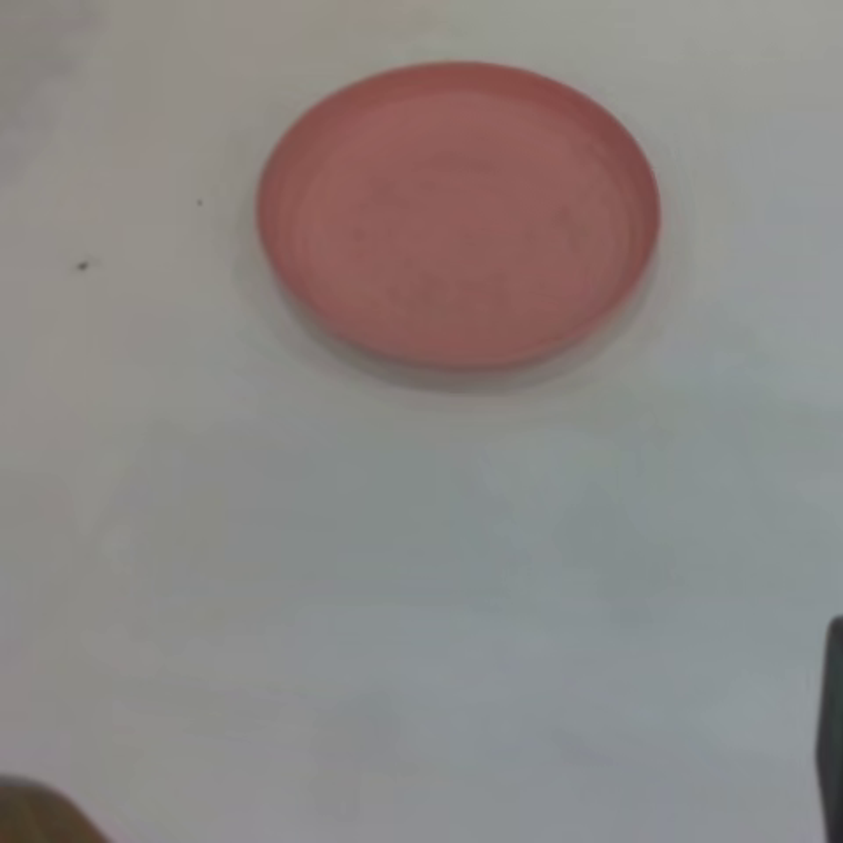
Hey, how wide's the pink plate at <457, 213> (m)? The width of the pink plate at <457, 213> is 0.206 m.
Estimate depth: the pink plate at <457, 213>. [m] From the lens, the pink plate at <457, 213> is about 0.562 m away.
